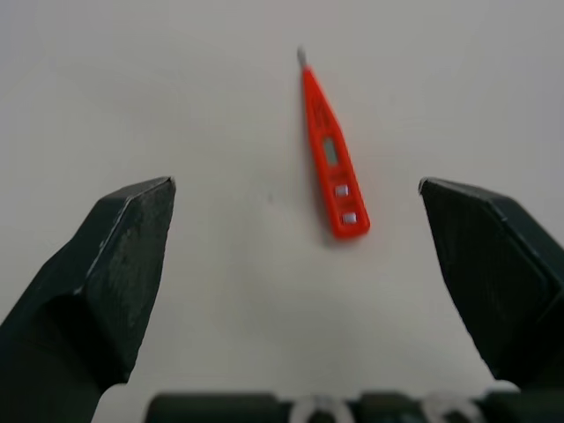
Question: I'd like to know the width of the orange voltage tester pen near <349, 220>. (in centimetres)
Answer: about 1.6cm

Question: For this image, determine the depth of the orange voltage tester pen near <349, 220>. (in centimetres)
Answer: about 15.2cm

